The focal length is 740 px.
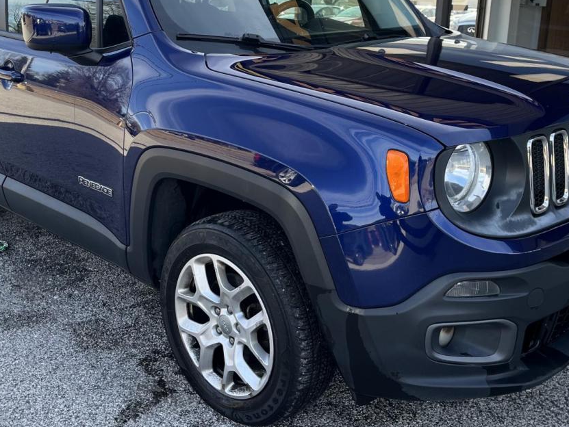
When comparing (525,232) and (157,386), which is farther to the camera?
(157,386)

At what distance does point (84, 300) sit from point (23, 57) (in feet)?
4.09

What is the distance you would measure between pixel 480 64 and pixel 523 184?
2.21 feet

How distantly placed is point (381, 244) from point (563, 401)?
1276 millimetres

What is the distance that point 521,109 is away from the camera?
2.32 metres

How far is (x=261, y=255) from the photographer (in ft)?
7.97

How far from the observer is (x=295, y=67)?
104 inches

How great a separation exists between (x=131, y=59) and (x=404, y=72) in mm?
1063

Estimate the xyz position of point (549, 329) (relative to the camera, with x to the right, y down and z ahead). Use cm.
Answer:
(86, 38, 242)

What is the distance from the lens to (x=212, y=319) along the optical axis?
2715 millimetres

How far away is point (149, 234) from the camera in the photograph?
289 cm

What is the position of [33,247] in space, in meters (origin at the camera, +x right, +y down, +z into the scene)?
(-1.51, 0.20, 4.49)

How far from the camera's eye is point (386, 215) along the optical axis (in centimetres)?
216

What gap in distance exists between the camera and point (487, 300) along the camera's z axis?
2168mm

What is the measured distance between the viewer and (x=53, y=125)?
3.23 m

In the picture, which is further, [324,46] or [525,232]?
[324,46]

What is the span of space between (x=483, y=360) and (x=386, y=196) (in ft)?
1.92

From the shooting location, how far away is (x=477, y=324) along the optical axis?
7.22 feet

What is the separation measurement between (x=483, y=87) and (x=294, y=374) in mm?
1143

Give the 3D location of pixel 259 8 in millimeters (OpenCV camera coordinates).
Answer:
(-106, -862, 3064)

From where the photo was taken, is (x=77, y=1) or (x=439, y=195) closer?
(x=439, y=195)
